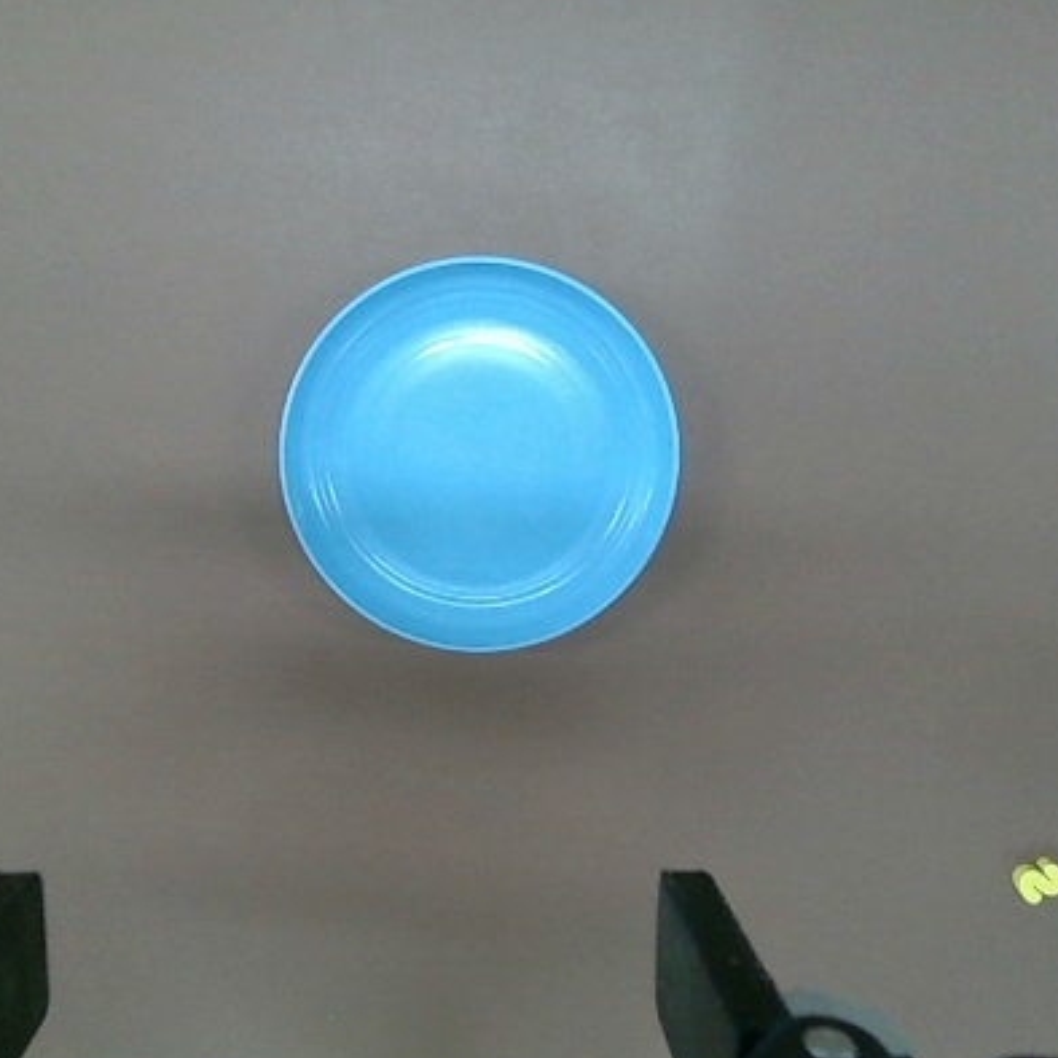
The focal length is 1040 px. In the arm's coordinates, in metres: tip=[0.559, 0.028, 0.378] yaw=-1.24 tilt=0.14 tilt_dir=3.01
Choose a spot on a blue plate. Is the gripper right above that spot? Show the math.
Blue plate: at (479, 455)
Going straight down, the gripper lands at: (445, 464)
Gap right in the picture ≈ 0.017 m
Gap up in the picture ≈ 0.005 m
Picture right, in the arm's axes = (cos(yaw), sin(yaw)) = (cos(-1.24), sin(-1.24)) = (0.325, -0.946)
Picture up, in the arm's axes = (-sin(yaw), cos(yaw)) = (0.946, 0.325)
Move = gap right * picture right + gap up * picture up = 0.017 * (0.325, -0.946) + 0.005 * (0.946, 0.325) = (0.010, -0.014) m
New position = tip + move = (0.559, 0.028) + (0.010, -0.014) = (0.569, 0.014) m
Length of the move = sqrt(0.010^2 + (-0.014)^2) = 0.017 m
Lined up (within 0.02 m)? 0.017 < 0.02, so yes
